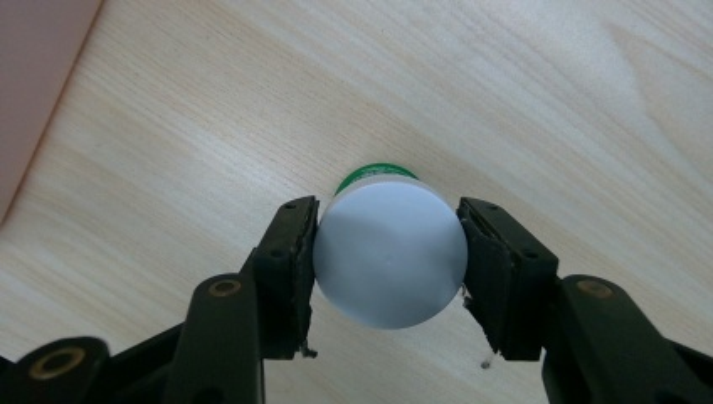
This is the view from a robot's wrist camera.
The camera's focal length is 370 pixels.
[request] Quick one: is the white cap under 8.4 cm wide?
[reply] yes
